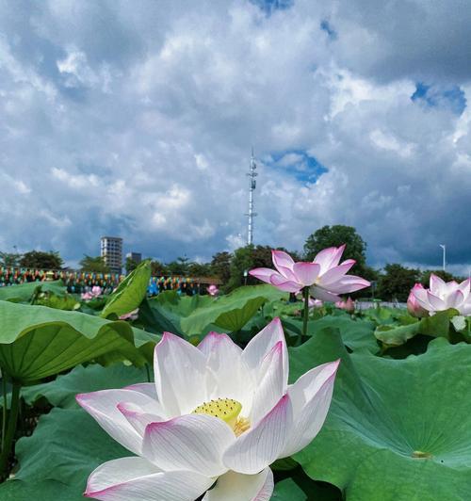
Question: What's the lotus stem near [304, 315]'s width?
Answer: 0.3 inches.

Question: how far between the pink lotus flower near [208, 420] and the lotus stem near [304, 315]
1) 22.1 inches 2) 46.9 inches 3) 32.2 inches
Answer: 1

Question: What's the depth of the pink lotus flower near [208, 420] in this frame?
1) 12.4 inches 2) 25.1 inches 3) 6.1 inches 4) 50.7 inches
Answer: 2

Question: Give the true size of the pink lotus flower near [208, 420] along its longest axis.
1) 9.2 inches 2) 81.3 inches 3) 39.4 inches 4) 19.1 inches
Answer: 1

